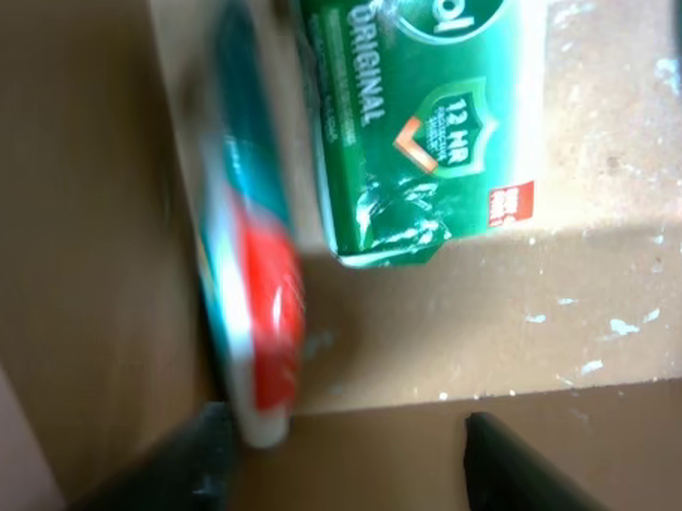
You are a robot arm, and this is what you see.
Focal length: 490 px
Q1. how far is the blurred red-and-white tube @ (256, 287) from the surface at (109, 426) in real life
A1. 55 millimetres

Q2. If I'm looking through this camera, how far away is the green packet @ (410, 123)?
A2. 108 millimetres

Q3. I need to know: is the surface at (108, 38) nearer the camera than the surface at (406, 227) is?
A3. Yes

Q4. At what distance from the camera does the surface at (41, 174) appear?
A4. 68 millimetres

